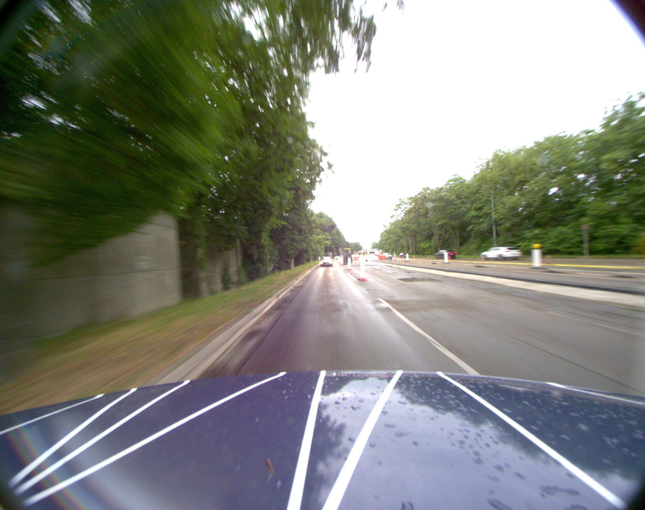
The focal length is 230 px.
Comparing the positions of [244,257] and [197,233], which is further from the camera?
[244,257]

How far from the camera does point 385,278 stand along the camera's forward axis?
14646 mm

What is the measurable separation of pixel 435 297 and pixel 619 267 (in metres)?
13.9

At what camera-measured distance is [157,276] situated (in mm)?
7429

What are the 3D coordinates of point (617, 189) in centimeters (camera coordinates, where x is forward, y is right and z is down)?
(2016, 2610, -603)

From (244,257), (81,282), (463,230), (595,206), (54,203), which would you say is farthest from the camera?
(463,230)

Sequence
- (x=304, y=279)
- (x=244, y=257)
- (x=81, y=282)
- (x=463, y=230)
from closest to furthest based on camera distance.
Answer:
(x=81, y=282)
(x=304, y=279)
(x=244, y=257)
(x=463, y=230)

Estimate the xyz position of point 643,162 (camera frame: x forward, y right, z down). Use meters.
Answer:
(20.84, 29.40, -8.68)

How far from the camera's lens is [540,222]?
34.2 meters

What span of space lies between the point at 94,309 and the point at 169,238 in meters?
3.12

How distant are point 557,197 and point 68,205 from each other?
3992 centimetres

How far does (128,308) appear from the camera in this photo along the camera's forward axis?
6482 millimetres

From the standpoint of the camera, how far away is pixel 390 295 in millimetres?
8943

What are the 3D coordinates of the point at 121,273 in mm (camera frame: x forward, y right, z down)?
(6384, -5700, 451)

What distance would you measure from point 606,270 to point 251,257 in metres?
22.0

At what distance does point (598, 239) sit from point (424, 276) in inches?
776

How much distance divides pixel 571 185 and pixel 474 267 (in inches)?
784

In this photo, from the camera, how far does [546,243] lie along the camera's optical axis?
84.0ft

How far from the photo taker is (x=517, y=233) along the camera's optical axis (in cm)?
2869

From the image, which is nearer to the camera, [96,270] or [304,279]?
[96,270]

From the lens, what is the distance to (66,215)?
18.2 feet

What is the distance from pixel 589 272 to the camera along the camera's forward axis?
39.5ft

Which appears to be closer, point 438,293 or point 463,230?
point 438,293
